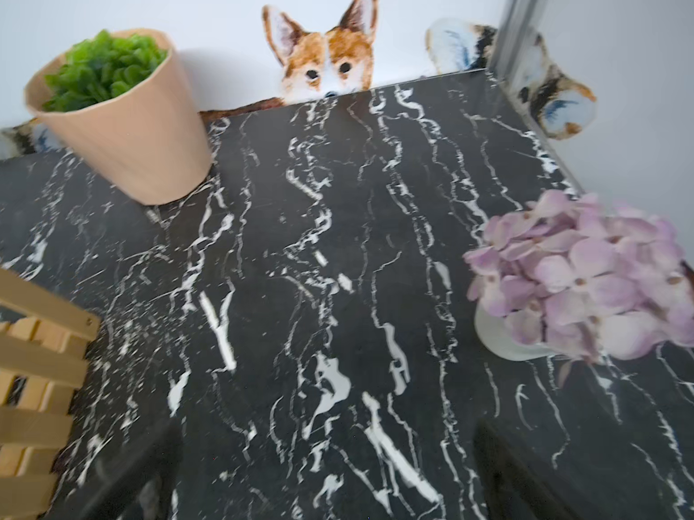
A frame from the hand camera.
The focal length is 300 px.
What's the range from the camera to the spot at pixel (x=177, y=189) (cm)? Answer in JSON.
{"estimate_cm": 32.7}
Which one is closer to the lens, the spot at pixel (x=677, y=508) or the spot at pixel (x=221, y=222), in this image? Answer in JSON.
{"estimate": "spot at pixel (x=677, y=508)"}
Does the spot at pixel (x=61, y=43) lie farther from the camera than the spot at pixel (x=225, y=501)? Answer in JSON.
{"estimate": true}
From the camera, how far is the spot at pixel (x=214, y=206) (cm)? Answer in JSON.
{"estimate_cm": 32.7}
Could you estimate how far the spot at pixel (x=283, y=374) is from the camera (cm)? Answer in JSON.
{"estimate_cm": 23.5}
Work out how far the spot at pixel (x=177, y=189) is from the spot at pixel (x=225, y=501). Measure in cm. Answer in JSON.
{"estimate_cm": 28.3}
